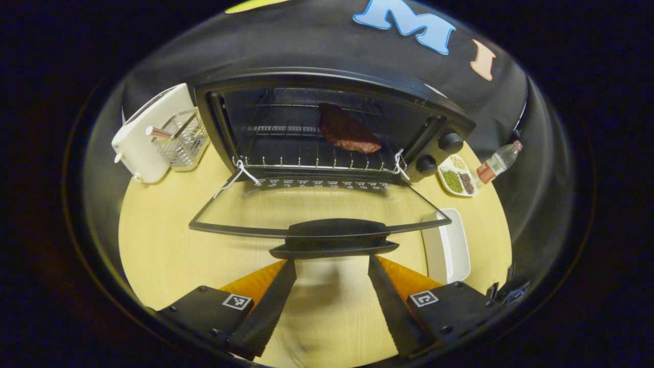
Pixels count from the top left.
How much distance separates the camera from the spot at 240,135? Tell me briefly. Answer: Around 19.2 cm.
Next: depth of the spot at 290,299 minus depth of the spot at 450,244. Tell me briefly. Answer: About -5.0 cm.
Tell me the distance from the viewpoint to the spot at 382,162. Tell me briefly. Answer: 23.8 cm from the camera.
